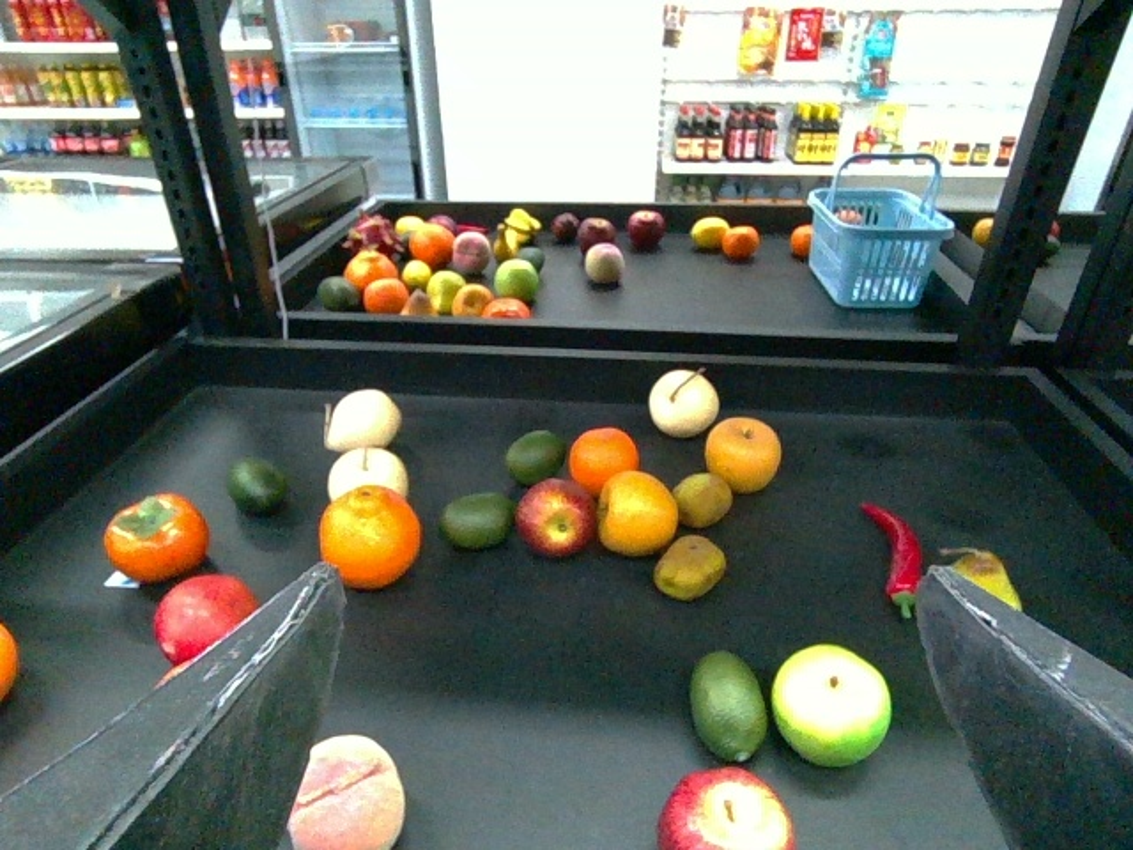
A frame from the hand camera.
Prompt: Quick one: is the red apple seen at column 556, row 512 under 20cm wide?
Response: yes

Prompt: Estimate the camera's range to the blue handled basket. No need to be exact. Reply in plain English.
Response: Close to 137cm.

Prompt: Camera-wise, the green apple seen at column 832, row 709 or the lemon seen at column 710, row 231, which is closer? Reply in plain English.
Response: Going with the green apple.

